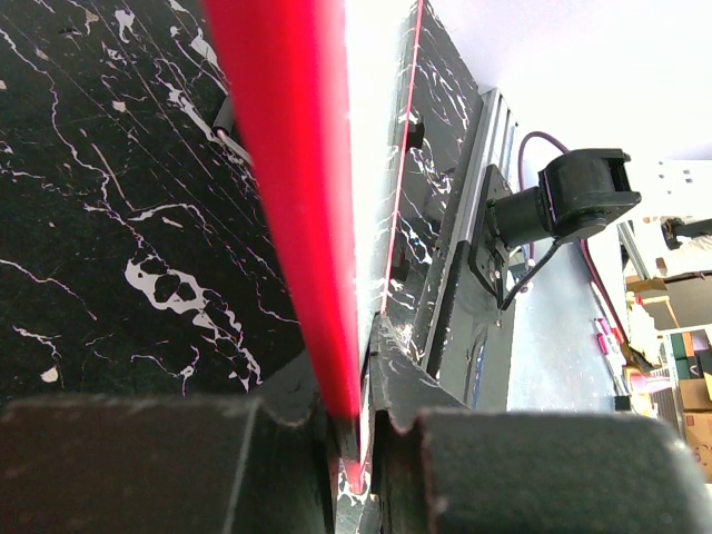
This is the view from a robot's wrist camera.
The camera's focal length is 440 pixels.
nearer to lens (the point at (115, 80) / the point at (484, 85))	The point at (115, 80).
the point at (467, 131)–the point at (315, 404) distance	56.7 centimetres.
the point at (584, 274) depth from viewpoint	84.2 centimetres.
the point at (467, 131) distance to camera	58.2 centimetres.
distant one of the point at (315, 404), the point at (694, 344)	The point at (694, 344).
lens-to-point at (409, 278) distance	38.2 centimetres.
